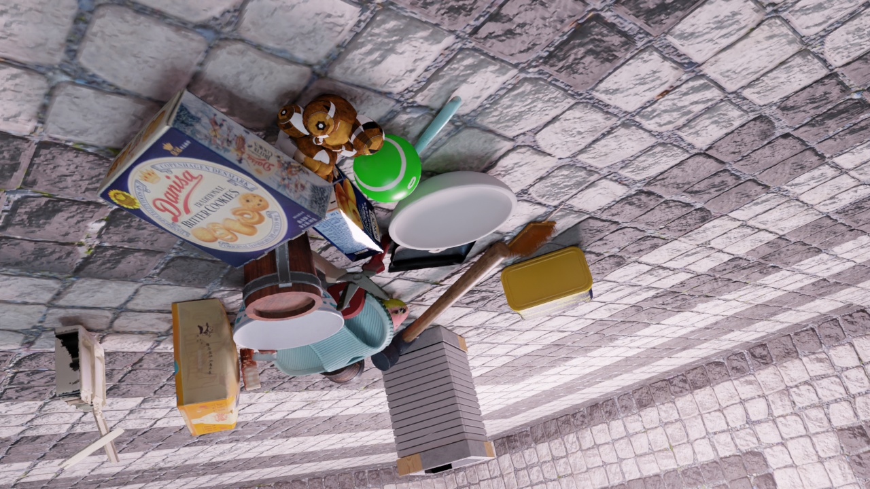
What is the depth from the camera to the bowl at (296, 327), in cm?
83.9
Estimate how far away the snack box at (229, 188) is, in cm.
53.2
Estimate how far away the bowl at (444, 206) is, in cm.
71.6
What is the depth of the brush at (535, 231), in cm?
87.9
